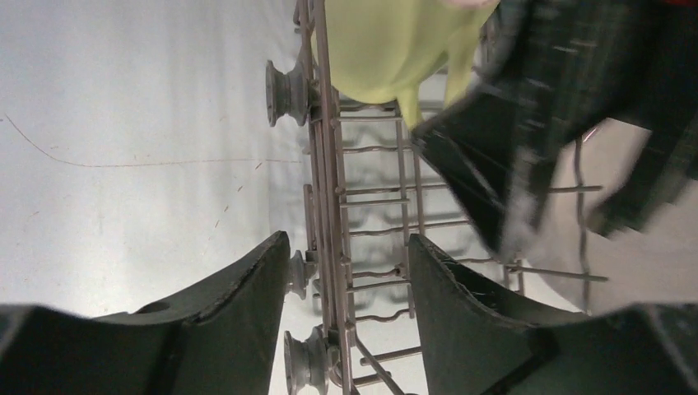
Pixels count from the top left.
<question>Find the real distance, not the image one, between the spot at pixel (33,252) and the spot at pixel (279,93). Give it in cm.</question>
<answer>About 17.4 cm, straight-line.</answer>
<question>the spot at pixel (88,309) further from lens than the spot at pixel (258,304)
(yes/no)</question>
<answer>yes</answer>
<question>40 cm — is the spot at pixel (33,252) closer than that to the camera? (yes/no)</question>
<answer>yes</answer>
